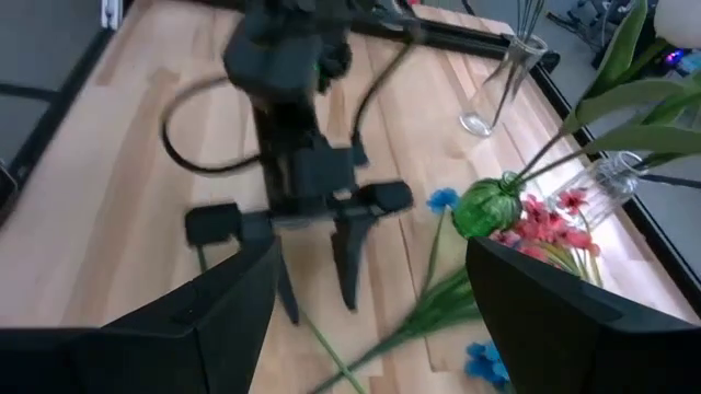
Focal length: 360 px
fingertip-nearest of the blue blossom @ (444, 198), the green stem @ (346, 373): green stem
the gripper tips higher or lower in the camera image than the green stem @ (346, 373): higher
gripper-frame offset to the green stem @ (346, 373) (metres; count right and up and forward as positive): -0.012, -0.183, 0.123
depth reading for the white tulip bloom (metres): 0.160
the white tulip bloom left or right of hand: right
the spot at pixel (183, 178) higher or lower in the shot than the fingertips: higher
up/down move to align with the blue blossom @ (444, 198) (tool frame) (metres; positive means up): -0.090
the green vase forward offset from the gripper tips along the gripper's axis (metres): 0.251
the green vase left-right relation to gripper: right
